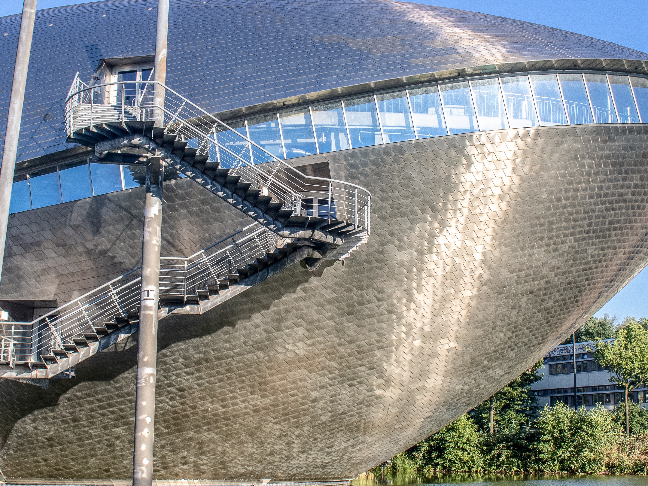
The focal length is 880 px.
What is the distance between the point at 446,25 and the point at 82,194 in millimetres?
12208

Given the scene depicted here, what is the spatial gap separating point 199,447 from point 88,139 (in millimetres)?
9920

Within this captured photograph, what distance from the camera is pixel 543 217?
82.1 ft

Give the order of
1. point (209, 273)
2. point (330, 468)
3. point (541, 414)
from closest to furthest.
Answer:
point (209, 273) → point (330, 468) → point (541, 414)

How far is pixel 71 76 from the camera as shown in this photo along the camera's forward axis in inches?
1010

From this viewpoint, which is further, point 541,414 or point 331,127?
point 541,414

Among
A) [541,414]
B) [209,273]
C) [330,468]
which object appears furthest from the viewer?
[541,414]

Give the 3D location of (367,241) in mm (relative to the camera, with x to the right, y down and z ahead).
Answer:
(1161, -49, 23669)

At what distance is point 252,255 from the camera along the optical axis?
22.5m

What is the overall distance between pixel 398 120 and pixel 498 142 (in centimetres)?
281

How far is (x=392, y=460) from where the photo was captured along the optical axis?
35.8 meters

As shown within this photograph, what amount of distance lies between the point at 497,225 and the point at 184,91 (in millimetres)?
9339

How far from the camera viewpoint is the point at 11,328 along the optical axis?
24.5 m

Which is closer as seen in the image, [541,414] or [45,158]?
[45,158]

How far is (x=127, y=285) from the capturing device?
2279 cm

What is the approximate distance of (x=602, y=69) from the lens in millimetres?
26221

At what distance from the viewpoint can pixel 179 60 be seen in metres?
25.3

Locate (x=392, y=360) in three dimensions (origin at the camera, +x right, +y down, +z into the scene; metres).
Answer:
(1.96, 3.34, 25.13)

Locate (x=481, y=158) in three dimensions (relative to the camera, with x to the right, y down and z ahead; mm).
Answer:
(4301, -2295, 23967)

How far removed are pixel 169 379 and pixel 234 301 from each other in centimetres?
294

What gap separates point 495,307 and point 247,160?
8.45 m

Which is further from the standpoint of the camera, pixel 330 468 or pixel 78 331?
pixel 330 468

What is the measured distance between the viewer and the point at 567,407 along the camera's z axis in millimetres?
40623
